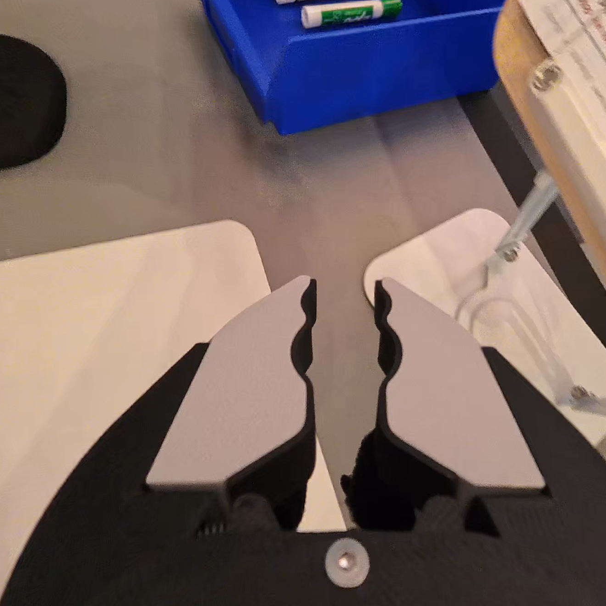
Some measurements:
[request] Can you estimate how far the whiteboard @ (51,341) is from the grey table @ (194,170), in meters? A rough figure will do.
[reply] Around 0.17 meters.
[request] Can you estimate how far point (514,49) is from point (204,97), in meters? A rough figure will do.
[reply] Around 0.27 meters.
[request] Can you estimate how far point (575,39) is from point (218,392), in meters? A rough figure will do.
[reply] Around 0.22 meters.
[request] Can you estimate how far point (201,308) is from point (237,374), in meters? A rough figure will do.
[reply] Around 0.21 meters.
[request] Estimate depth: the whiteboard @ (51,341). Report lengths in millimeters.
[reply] Looks like 273 millimeters.
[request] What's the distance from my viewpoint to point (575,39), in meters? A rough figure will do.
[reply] 0.16 meters from the camera.
